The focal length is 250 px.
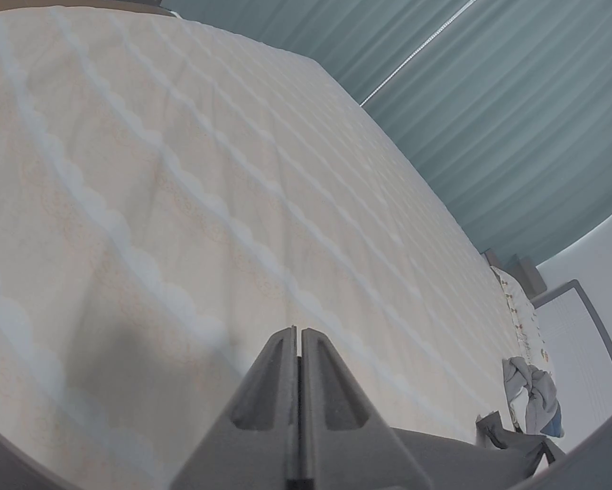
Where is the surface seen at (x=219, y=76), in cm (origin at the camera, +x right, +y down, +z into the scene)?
(-12.8, -24.7, 29.8)

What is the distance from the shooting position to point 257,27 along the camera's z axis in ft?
3.665

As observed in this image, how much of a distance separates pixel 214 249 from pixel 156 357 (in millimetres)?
82

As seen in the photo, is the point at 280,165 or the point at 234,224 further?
the point at 280,165

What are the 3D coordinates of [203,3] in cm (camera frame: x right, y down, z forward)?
(-70.1, -162.7, 110.4)

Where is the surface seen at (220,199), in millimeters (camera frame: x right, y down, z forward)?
(-72, -38, 198)

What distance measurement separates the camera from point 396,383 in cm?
23.4

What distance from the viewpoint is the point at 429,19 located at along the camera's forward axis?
84.8 cm

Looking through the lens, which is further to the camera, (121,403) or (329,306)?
(329,306)

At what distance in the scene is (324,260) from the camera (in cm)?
25.2

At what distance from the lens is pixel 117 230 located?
4.99 inches

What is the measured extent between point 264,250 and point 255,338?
0.073 m

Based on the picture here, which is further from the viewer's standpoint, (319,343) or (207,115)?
(207,115)

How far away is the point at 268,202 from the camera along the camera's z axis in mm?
237

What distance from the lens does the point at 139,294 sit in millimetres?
123

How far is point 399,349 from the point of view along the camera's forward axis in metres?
0.265

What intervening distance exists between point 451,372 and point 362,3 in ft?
5.090

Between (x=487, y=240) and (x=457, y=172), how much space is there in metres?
0.566

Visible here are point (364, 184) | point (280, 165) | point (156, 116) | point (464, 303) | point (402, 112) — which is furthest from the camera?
point (402, 112)

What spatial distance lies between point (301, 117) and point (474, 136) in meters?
1.235

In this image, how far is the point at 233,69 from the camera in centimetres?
34.0

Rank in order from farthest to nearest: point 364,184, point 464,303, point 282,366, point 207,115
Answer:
point 464,303
point 364,184
point 207,115
point 282,366

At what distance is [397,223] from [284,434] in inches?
17.93
